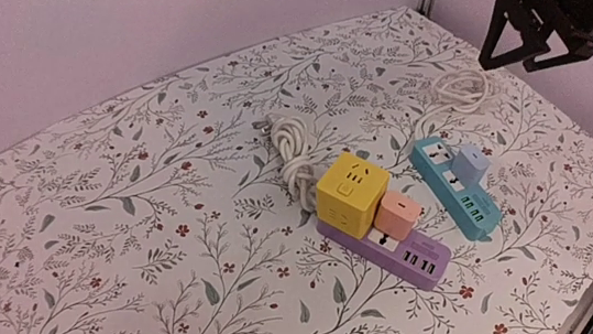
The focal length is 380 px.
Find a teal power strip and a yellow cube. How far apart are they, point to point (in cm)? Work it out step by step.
Teal power strip: at (475, 214), depth ~ 44.6 cm
Yellow cube: at (353, 186), depth ~ 38.1 cm
Difference in the image plane ~ 16.5 cm
Depth difference = 44.6 - 38.1 = 6.5 cm
Total distance = sqrt(difference in the image plane**2 + depth difference**2) = sqrt(16.5**2 + 6.5**2) = 17.7 cm
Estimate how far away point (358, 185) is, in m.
0.381
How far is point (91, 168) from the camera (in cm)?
48.4
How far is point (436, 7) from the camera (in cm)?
89.9
